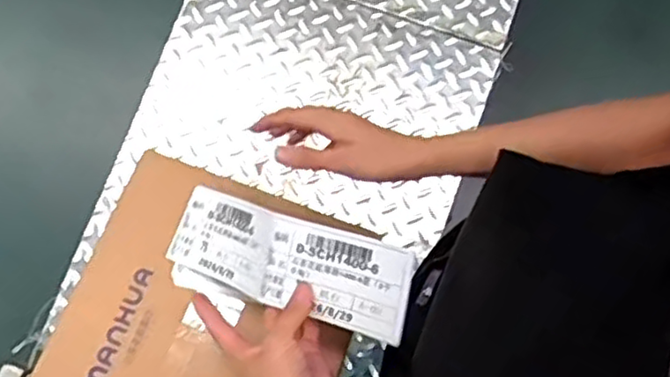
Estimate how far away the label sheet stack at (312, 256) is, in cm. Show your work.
Edges: (173, 235), (407, 301)
Real size ≈ 20.8 cm
Apparent size = √((407 - 173)² + (301 - 235)²) = 243 px
Focal length ≈ 670 px
Distance from the camera = focal length · real size / apparent size = 670 · 20.8 / 243 = 57.3 cm
